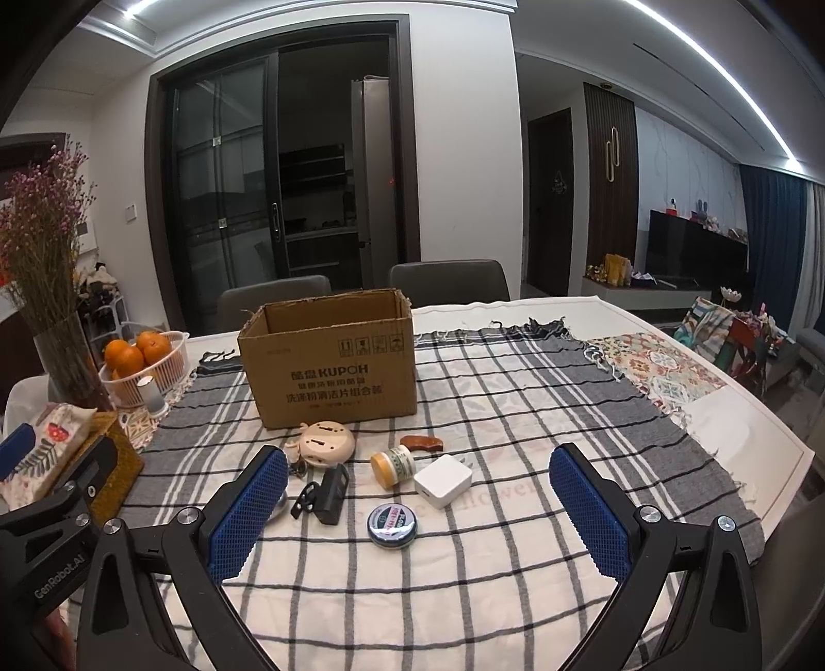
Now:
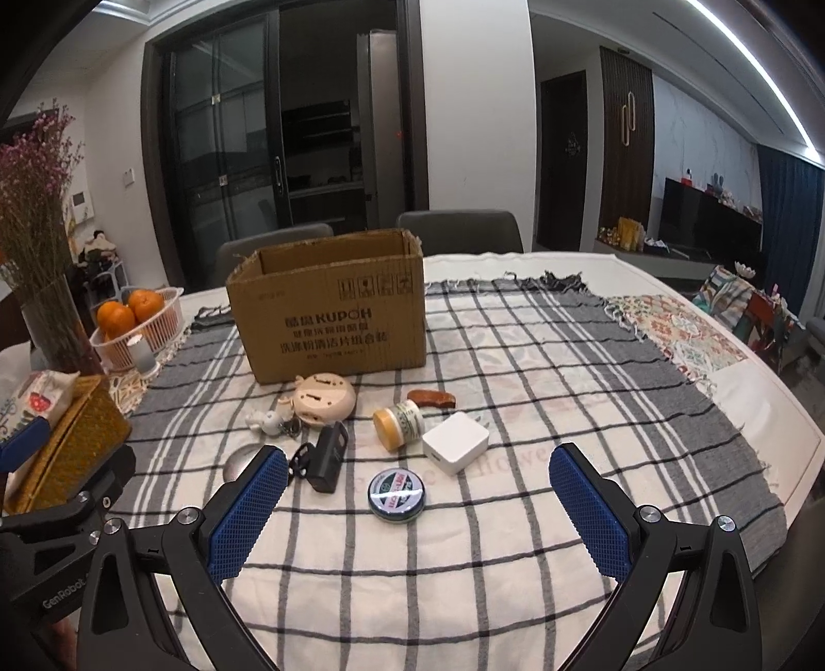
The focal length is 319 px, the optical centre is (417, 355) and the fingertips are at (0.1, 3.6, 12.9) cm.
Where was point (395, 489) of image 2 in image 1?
[391, 520]
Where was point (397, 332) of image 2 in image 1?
[391, 385]
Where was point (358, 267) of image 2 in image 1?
[355, 328]
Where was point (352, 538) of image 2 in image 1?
[354, 562]
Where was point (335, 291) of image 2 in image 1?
[335, 349]
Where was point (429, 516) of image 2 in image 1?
[421, 543]
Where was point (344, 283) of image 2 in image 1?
[343, 343]
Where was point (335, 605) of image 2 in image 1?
[340, 618]
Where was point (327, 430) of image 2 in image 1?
[330, 471]
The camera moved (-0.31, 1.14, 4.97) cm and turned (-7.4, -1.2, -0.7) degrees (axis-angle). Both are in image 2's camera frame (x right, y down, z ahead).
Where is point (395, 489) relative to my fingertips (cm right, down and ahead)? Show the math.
Same point in image 1: (391, 520)
Lens distortion: too large to triangulate
Depth ≈ 25.0 cm
Right of the camera ≈ -1.8 cm
Down from the camera ≈ 11.2 cm
Offset = (right, down, depth) - fingertips = (-1.8, 11.2, 25.0) - (0.1, 3.6, 12.9) = (-1.9, 7.6, 12.1) cm
If I closed now, would that point be between the fingertips? no
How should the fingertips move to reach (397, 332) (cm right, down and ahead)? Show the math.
Same point in image 1: (391, 385)
Lens distortion: small
Corrected for the turn = (391, 385) rotated by (7.4, 1.2, 0.7) degrees = (398, 343)
Disparity in y = 343 - 332 = 11 px
Pixels from centre = 343 - 355 = -12 px
Depth = (focal length * move down - pixels from centre * move ahead) / disparity = (319 * 1.14 - (-12) * 4.97) / 11 = (363.66 - (-59.64)) / 11 = 423.3 / 11 = 38.5 cm
Right of the camera = (x - centre x) * depth / focal length = (397 - 417) * 38.5 / 319 = -2.4 cm
Down from the camera = (y - centre y) * depth / focal length = (332 - 355) * 38.5 / 319 = -2.8 cm
Offset = (right, down, depth) - fingertips = (-2.4, -2.8, 38.5) - (0.1, 3.6, 12.9) = (-2.5, -6.4, 25.6) cm
If I closed now, would that point be between the fingertips? no
